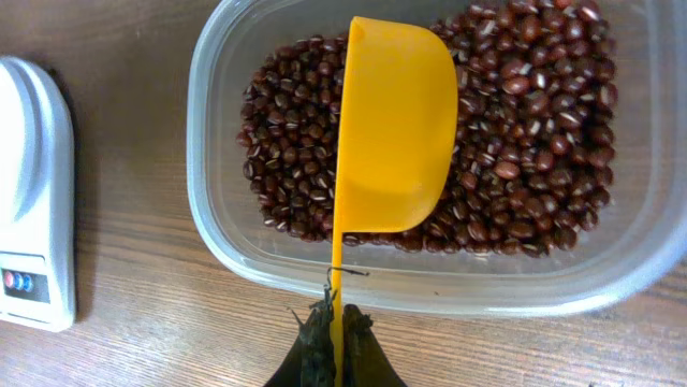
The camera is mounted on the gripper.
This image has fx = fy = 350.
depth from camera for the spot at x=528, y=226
11.9 cm

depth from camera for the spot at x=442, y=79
10.5 cm

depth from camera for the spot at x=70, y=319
27.1 cm

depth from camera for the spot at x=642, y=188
9.3 cm

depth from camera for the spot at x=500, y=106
12.7 cm

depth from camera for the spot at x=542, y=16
11.7 cm

